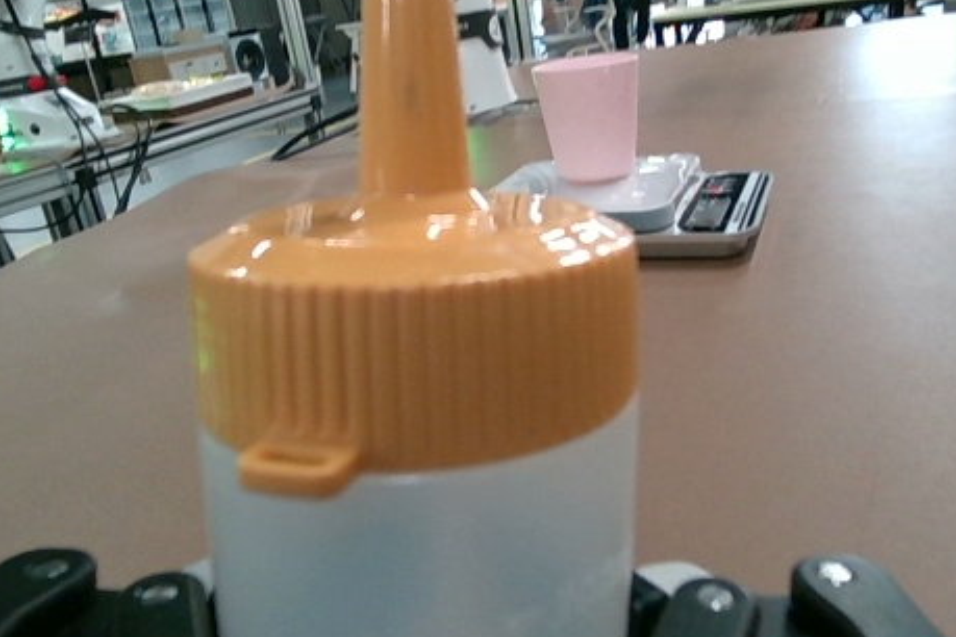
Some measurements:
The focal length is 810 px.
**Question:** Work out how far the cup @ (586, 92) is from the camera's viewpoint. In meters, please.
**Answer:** 0.549 meters

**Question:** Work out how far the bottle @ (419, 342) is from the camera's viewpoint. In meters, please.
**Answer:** 0.078 meters

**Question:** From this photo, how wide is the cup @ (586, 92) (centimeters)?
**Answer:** 6.4 centimeters

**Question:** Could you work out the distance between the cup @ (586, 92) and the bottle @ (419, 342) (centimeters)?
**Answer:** 48.4 centimeters

